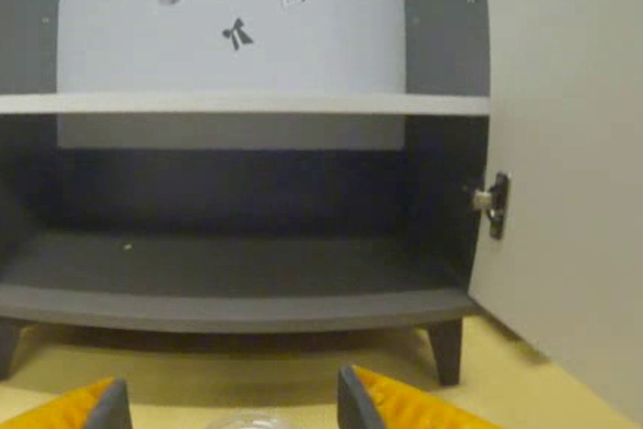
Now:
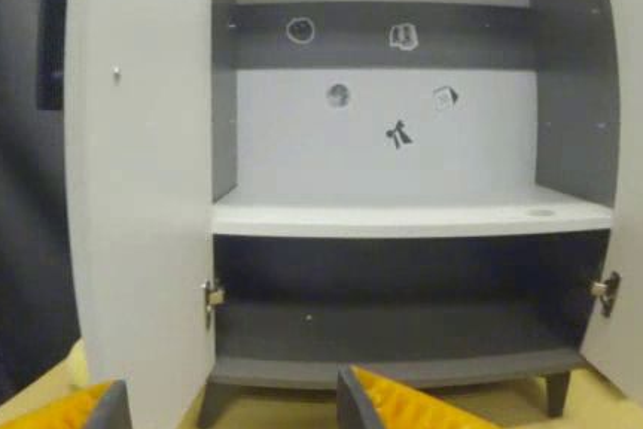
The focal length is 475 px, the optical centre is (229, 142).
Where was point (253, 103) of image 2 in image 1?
[75, 5]
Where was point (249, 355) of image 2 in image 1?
[41, 284]
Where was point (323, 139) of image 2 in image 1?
[150, 39]
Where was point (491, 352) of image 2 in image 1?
[349, 289]
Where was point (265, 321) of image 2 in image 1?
[72, 249]
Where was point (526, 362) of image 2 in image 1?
[400, 305]
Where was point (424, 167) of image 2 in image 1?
[268, 69]
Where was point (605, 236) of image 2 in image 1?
[482, 127]
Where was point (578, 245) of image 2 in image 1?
[458, 152]
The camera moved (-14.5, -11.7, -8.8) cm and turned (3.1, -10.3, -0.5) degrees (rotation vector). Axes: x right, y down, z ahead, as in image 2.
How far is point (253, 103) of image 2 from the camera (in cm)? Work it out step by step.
Same point in image 1: (75, 5)
Lens distortion: too large to triangulate
Estimated depth ≈ 77.4 cm
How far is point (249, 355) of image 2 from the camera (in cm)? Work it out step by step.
Same point in image 1: (41, 284)
Lens distortion: too large to triangulate
Estimated depth ≈ 54.5 cm
